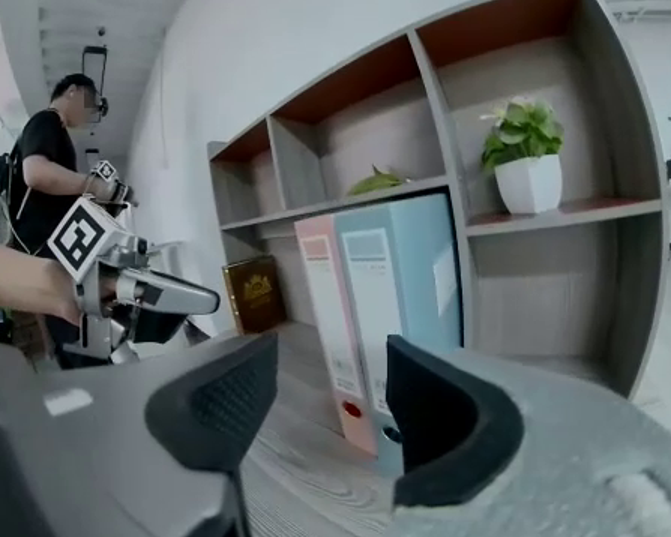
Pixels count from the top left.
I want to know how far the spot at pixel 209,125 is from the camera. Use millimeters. approximately 775 mm
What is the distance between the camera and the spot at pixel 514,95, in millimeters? approximately 238 mm
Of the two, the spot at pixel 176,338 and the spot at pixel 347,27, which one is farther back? the spot at pixel 176,338
